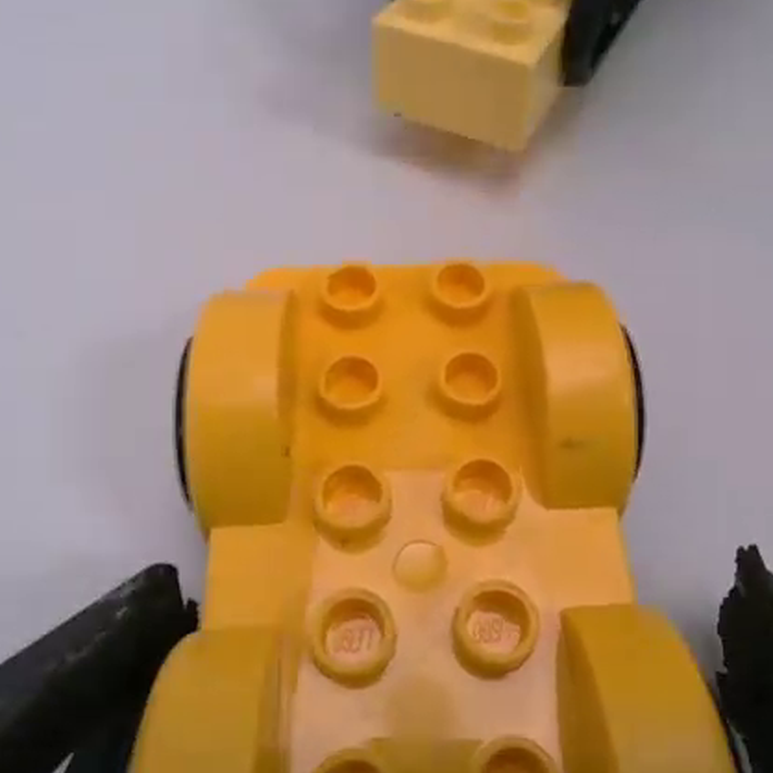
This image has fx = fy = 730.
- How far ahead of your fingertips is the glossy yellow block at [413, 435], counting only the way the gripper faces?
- 0.011 m more.
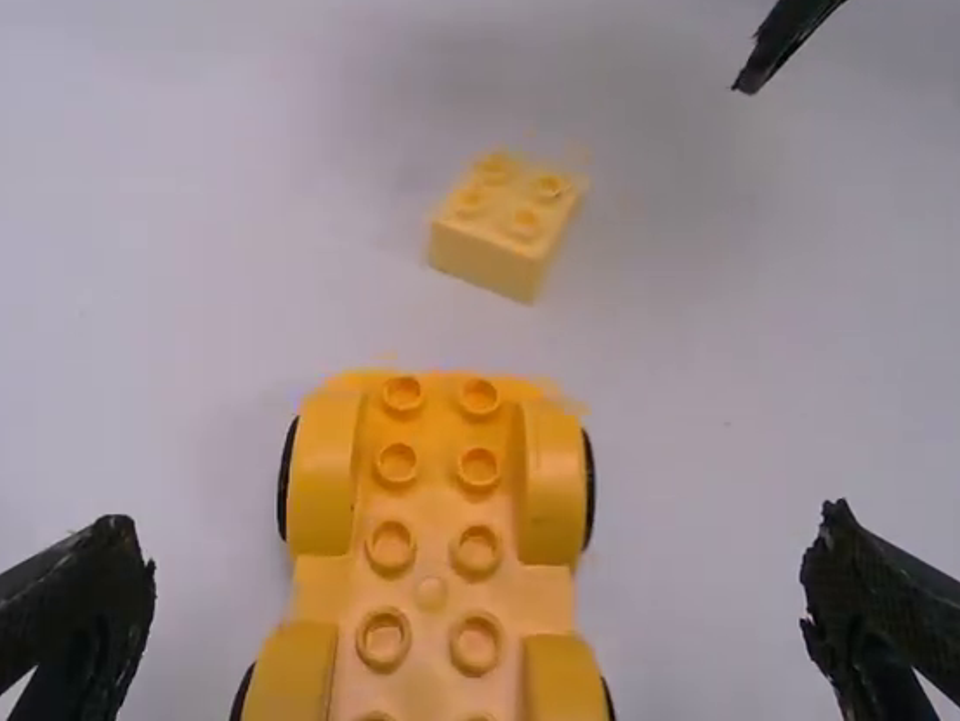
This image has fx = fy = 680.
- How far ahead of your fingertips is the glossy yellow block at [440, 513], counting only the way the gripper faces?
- 0.031 m more.
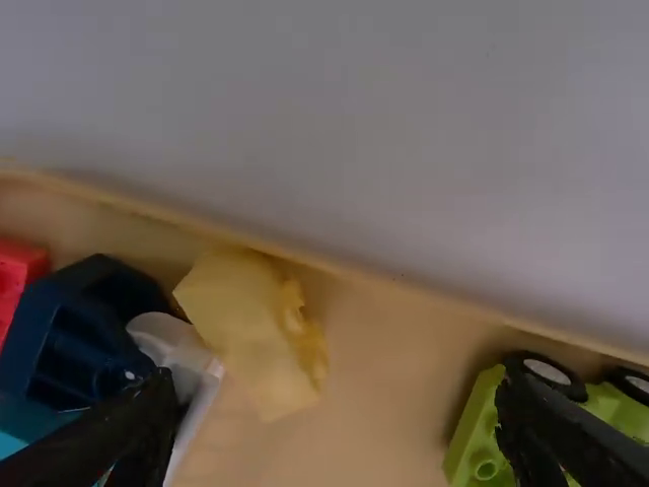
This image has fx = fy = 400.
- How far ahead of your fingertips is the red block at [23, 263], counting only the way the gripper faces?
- 0.033 m more.
